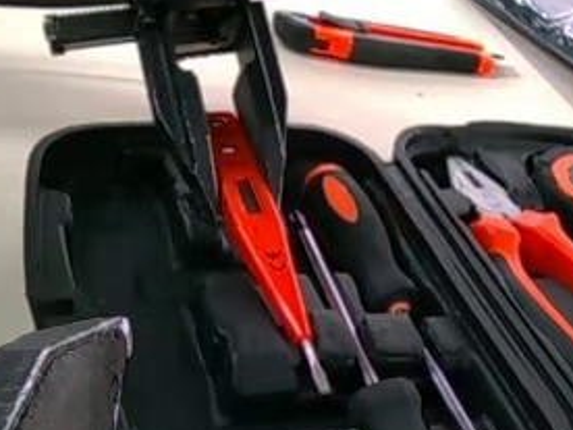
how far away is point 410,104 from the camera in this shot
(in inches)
19.3 inches
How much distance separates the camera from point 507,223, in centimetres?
33.1 centimetres
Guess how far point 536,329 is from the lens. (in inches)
10.9 inches
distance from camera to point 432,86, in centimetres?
51.8 centimetres
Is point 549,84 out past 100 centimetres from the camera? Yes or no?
no
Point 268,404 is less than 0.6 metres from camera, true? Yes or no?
yes
